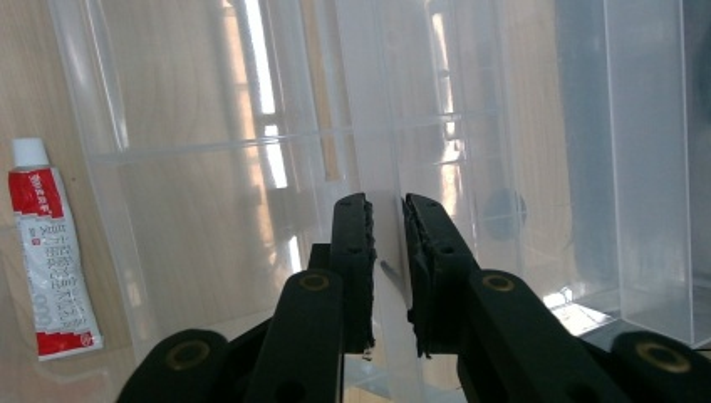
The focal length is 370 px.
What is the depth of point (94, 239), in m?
0.235
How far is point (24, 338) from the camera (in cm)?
22.6
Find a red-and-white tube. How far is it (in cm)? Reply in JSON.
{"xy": [66, 321], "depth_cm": 22.3}
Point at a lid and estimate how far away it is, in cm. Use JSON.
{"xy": [27, 146], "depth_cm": 20.5}
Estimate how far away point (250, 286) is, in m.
0.266
